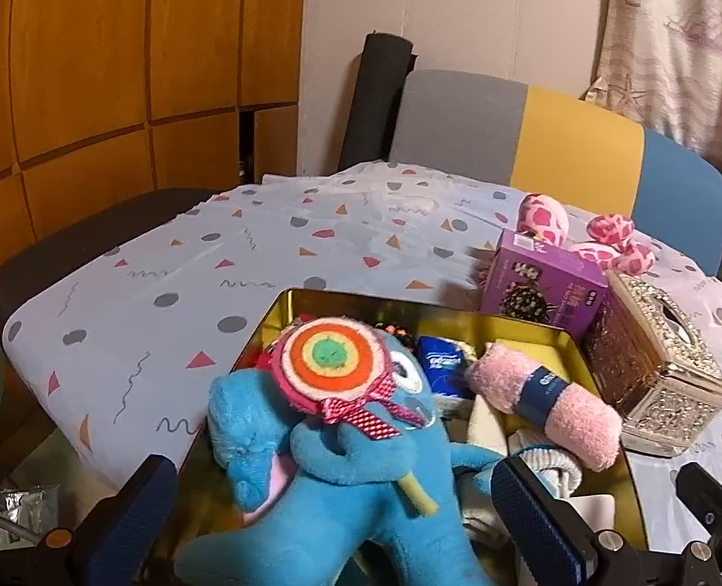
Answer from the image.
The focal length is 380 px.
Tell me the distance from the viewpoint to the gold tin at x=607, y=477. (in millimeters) It's roughly 203 mm from the lens.
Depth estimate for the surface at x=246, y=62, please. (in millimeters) Close to 1056 mm.
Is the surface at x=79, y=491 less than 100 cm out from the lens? yes
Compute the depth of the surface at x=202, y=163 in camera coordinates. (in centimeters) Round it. Its depth is about 104 cm.
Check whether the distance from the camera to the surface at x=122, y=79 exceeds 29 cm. yes
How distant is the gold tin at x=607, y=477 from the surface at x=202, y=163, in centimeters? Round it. Somewhere around 119 cm.
